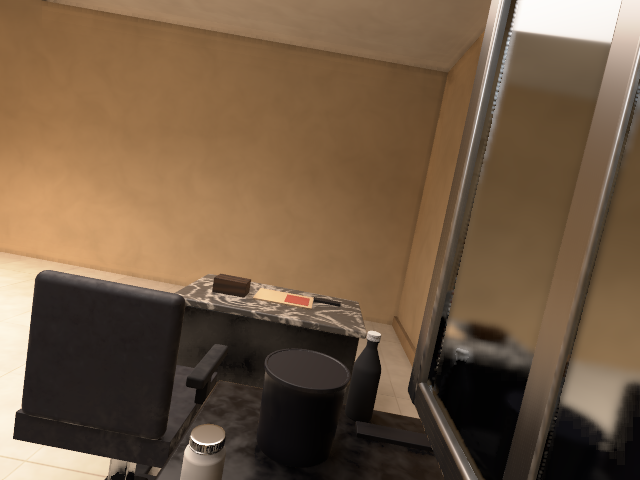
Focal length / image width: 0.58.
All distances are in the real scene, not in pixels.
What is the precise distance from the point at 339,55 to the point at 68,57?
3.152m

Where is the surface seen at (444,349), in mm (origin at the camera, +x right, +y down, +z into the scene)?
(250, 220, 756)

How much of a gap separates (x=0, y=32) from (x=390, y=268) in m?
5.329

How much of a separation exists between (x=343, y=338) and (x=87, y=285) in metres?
1.343

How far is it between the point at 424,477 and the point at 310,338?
1335mm

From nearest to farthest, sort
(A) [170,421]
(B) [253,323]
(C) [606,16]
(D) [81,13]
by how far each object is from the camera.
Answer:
(C) [606,16] < (A) [170,421] < (B) [253,323] < (D) [81,13]

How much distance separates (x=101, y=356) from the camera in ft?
3.565

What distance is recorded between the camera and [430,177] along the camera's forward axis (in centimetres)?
417.4

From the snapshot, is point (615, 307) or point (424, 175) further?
point (424, 175)

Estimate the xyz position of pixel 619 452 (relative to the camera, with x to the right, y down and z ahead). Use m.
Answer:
(0.250, 0.178, 0.315)

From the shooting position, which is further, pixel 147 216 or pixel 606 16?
pixel 147 216

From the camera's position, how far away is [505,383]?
1.670ft

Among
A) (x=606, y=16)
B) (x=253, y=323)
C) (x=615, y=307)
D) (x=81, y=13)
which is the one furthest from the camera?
(x=81, y=13)

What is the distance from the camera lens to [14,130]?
14.729ft

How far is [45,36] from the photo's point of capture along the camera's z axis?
437.4cm

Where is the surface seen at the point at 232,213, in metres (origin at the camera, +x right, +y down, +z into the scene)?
(-1.044, -0.316, 4.496)

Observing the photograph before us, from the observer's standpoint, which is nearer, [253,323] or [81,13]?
[253,323]

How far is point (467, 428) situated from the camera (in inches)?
23.41

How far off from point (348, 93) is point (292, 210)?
148.9cm

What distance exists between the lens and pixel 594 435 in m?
0.344

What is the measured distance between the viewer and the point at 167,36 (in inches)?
170.40

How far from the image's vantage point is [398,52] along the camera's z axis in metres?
3.980

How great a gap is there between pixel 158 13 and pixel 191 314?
12.040 ft
